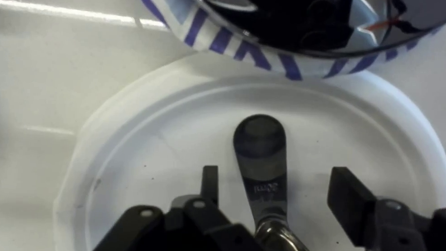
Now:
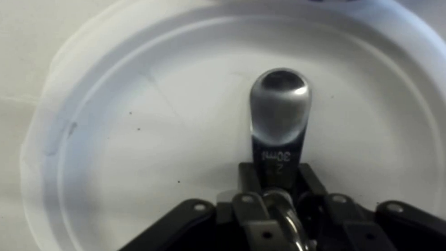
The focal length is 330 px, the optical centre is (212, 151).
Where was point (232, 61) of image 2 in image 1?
[230, 117]
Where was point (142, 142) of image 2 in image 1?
[156, 188]
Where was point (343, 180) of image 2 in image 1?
hidden
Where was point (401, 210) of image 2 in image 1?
on the gripper
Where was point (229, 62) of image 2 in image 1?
[227, 119]
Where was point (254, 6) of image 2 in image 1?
[245, 78]
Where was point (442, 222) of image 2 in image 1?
on the gripper
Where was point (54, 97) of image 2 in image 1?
[81, 161]
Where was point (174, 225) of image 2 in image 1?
on the gripper
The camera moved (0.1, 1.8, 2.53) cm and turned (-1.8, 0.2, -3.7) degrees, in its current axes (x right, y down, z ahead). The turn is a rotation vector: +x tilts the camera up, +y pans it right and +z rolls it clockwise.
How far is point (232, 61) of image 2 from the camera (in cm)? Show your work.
Match in image 1: (230, 117)
Lens distortion: small
Corrected for the turn = (230, 117) rotated by (1.8, -0.2, 3.7) degrees = (231, 108)
Parallax in y = 108 - 61 = 47 px
Pixels from centre = 108 - 151 = -43 px
Depth = (focal length * move down - pixels from centre * move ahead) / parallax = (330 * 1.8 - (-43) * 2.53) / 47 = (594 - (-108.79)) / 47 = 702.79 / 47 = 15.0 cm
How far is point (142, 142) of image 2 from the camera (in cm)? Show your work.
Match in image 1: (156, 188)
Lens distortion: small
Corrected for the turn = (156, 188) rotated by (1.8, -0.2, 3.7) degrees = (153, 174)
Parallax in y = 174 - 142 = 32 px
Pixels from centre = 174 - 151 = 23 px
Depth = (focal length * move down - pixels from centre * move ahead) / parallax = (330 * 1.8 - 23 * 2.53) / 32 = (594 - 58.19) / 32 = 535.81 / 32 = 16.7 cm
